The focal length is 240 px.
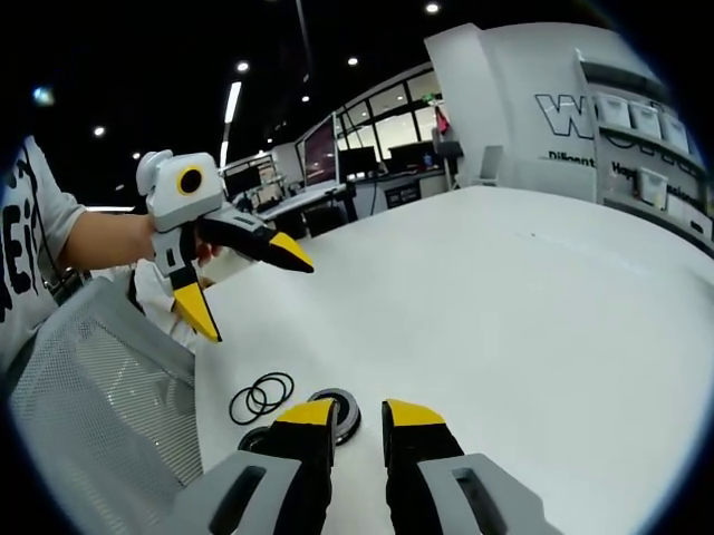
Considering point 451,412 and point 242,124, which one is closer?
point 451,412

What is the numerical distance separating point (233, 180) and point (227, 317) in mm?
3166

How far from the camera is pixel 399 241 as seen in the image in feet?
1.495

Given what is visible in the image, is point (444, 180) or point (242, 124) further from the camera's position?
point (242, 124)

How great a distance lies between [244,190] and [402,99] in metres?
2.651

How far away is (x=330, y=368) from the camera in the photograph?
0.208 meters

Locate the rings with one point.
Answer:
(262, 397)

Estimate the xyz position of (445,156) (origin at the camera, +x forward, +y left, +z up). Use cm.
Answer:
(201.7, -85.4, 126.7)

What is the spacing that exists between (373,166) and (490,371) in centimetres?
263.6

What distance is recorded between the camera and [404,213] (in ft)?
2.100

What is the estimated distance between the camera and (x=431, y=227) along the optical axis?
490 mm

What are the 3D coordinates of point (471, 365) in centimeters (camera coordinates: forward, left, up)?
(17.3, -9.2, -6.8)

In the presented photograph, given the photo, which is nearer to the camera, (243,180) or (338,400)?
(338,400)

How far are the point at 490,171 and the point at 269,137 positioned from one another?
424.2 centimetres

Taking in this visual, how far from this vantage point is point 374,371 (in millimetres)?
194

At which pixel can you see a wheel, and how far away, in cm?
[350, 412], 14.3 cm

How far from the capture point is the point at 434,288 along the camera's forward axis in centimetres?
28.6

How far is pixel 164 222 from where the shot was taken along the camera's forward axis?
0.153 meters

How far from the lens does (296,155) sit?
4.374 meters
